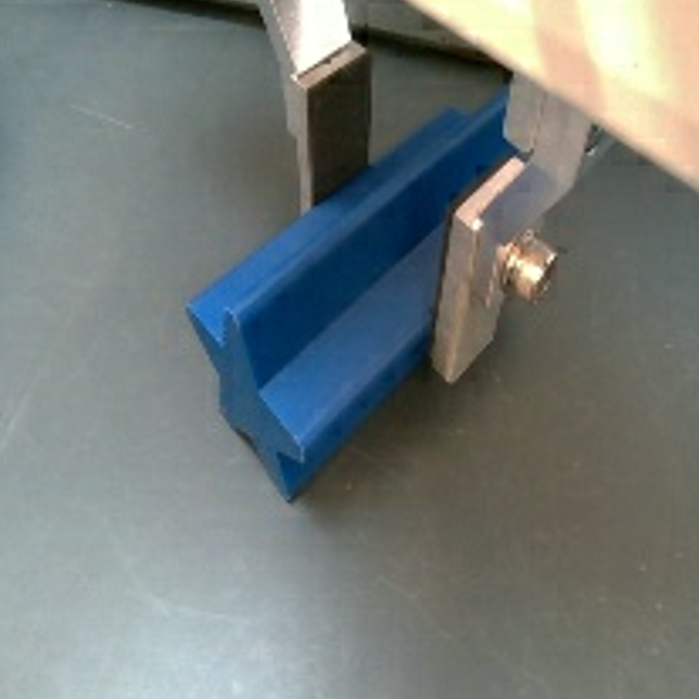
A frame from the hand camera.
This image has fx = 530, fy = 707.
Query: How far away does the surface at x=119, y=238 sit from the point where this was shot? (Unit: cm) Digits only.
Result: 17.8
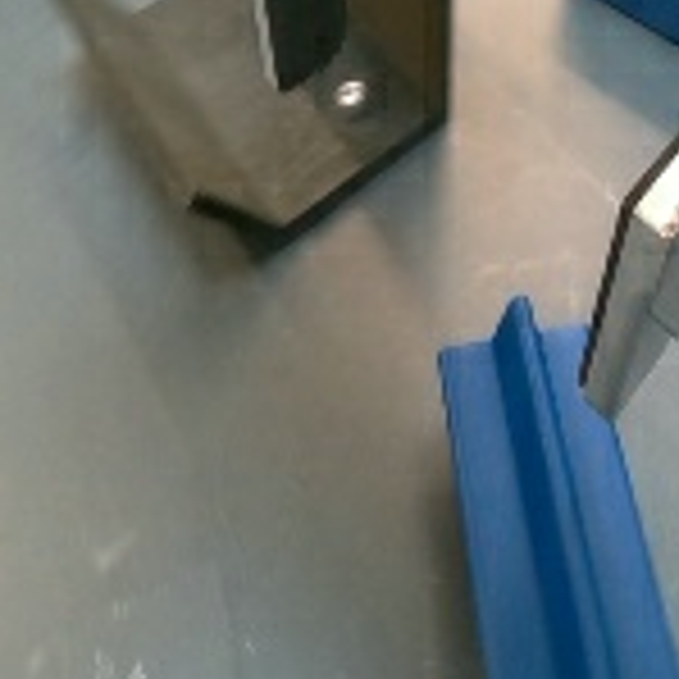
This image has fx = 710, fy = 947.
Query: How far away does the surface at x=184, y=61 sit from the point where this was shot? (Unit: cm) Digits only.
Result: 29.3
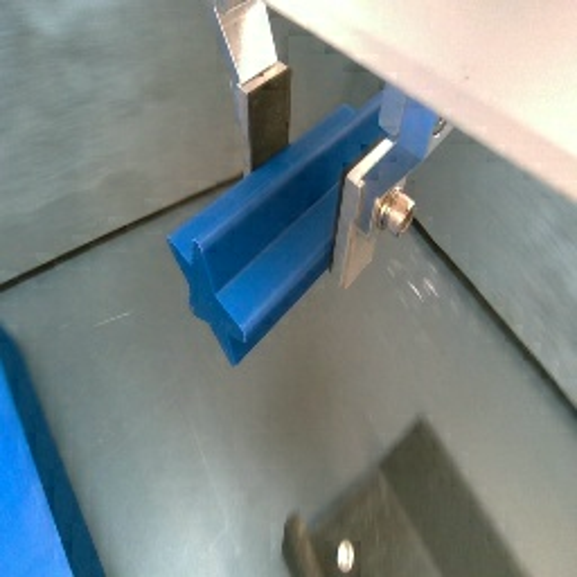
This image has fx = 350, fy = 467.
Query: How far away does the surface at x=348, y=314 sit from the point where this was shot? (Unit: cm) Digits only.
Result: 30.2
